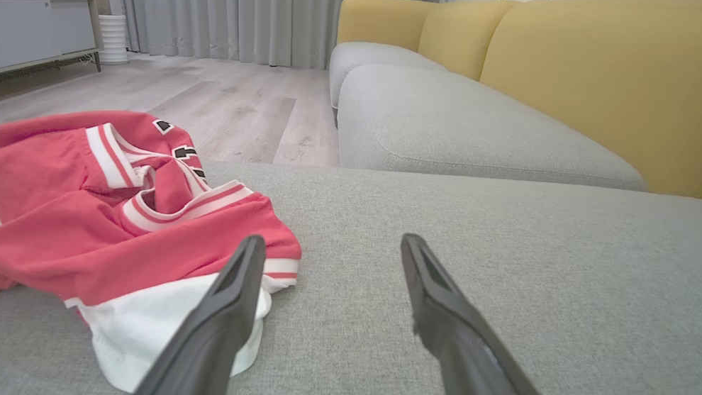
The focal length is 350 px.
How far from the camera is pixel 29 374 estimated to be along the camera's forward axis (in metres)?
0.15

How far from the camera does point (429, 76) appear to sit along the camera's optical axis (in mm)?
1292

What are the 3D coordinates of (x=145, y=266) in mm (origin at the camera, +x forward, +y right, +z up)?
(177, -110, -37)

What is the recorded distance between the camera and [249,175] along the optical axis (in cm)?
38.9

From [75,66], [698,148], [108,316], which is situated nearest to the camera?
[108,316]

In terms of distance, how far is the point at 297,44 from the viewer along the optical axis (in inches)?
137.83

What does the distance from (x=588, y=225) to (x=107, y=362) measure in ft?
1.35

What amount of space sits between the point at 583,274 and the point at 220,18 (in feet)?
12.59

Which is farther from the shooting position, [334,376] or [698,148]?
[698,148]

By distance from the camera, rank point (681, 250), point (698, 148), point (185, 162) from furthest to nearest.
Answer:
1. point (698, 148)
2. point (681, 250)
3. point (185, 162)

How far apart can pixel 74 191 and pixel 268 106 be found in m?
2.03

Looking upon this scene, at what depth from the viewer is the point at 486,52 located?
163.4cm

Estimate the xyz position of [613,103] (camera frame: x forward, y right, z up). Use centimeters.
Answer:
(86.1, 62.8, 22.6)

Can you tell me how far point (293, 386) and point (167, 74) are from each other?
3003 mm

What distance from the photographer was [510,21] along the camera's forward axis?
142.2cm

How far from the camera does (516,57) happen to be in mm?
1341

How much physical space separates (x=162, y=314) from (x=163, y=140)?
15.3 cm

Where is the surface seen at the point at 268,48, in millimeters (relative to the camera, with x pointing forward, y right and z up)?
(3481, -823, 1480)

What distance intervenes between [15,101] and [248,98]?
3.998ft

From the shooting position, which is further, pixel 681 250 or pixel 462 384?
pixel 681 250

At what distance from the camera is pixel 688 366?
0.679 ft

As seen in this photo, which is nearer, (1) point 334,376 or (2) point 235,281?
(2) point 235,281

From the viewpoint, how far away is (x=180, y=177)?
229 mm
